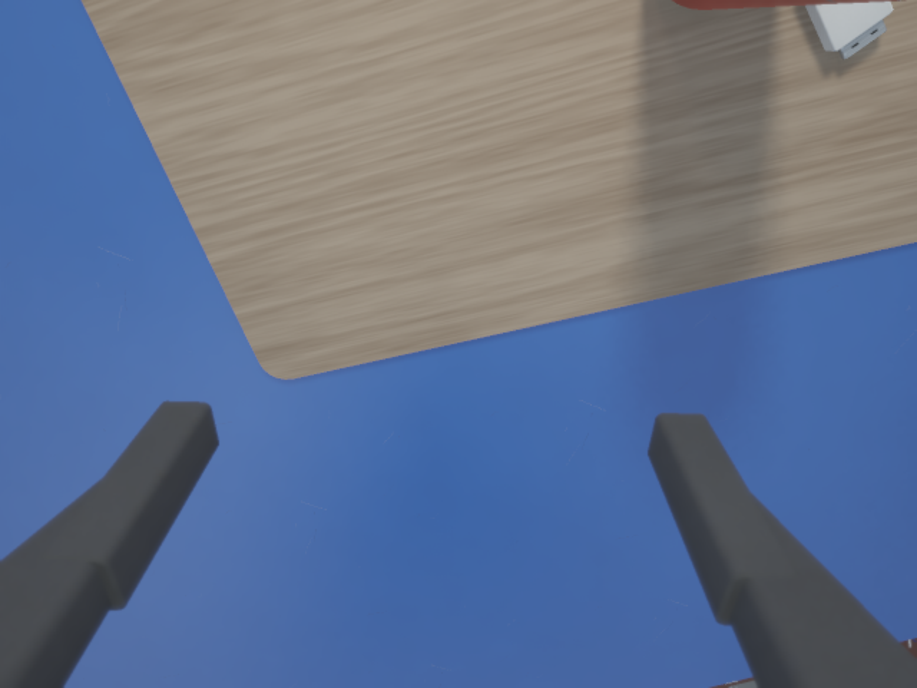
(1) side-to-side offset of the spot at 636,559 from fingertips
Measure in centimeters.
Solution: 12.6 cm to the right
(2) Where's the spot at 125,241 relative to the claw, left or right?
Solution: Left
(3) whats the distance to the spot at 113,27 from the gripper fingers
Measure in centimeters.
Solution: 24.7 cm
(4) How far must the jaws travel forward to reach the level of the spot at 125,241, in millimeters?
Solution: 191 mm
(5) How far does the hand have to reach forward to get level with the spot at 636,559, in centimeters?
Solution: 18.9 cm
